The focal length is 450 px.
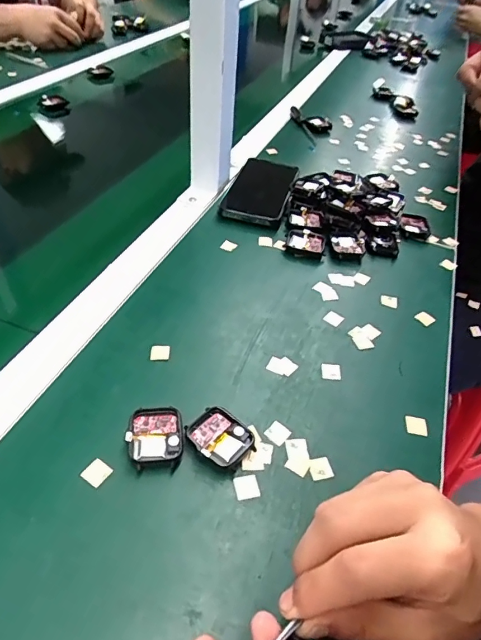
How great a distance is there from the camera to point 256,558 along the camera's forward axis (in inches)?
10.76

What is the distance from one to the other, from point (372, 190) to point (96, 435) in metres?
0.462

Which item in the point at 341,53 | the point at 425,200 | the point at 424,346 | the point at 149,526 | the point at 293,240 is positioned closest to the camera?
the point at 149,526

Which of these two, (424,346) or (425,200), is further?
(425,200)

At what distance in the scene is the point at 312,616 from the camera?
0.662 ft

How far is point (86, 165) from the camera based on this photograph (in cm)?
140.0

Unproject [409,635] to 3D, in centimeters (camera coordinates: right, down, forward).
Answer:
(7.9, 14.8, 20.9)

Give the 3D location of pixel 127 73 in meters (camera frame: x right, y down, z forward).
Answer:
(-0.265, -0.580, 1.046)

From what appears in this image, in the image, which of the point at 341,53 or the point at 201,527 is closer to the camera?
the point at 201,527

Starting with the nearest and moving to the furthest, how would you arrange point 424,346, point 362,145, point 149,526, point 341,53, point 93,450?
point 149,526
point 93,450
point 424,346
point 362,145
point 341,53

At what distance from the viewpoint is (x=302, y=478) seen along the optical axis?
31.3 centimetres

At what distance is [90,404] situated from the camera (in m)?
0.338

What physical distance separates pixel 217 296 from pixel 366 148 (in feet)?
1.550

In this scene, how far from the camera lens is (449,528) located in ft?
0.671

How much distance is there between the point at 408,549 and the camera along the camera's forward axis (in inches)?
7.74

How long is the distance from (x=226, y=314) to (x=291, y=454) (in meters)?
0.151

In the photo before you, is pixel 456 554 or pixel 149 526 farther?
pixel 149 526

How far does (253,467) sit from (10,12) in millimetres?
1061

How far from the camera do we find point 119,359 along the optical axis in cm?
36.8

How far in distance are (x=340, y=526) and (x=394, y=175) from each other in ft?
1.896

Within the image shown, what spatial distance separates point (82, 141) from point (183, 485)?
50.81 inches

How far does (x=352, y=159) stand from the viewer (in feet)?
2.320

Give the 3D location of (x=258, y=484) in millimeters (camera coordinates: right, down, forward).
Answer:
(12, 113, 304)
